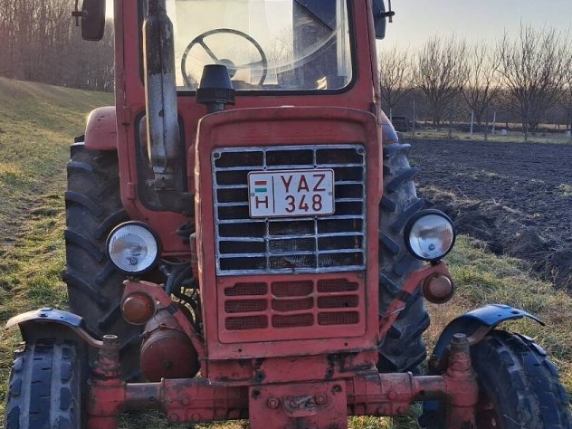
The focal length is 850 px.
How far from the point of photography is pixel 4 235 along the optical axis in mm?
11415

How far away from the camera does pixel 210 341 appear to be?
3061mm

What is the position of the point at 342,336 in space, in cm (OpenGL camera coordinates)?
(21, -45, -310)

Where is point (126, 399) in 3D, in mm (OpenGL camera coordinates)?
(-577, -673, -3089)

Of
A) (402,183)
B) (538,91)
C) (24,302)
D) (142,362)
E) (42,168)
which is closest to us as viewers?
(142,362)

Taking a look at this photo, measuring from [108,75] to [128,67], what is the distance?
72.3 metres

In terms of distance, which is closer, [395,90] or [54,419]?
[54,419]

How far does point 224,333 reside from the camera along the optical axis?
306 centimetres

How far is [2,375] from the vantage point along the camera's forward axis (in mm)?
5709

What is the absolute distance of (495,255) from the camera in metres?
10.1

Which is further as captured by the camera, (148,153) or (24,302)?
(24,302)

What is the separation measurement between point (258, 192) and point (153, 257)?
2.55ft

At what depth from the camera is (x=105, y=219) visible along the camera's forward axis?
448cm

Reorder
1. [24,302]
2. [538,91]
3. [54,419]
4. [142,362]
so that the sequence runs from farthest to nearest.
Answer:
1. [538,91]
2. [24,302]
3. [142,362]
4. [54,419]

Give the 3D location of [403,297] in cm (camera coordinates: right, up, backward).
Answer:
(47, -33, -336)

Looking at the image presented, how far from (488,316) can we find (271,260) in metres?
0.94

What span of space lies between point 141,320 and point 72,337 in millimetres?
280

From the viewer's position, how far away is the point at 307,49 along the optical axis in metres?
4.34

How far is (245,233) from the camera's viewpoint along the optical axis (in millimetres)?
3069

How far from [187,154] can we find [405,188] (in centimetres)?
114

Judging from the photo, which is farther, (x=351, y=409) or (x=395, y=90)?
(x=395, y=90)

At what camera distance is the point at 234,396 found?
10.2ft

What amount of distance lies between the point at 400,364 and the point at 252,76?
1.62m
